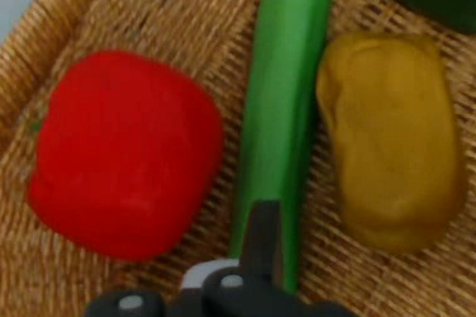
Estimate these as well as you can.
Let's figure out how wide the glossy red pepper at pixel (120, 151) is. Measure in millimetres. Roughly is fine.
Approximately 64 mm

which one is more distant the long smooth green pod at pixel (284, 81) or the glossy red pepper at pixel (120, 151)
The long smooth green pod

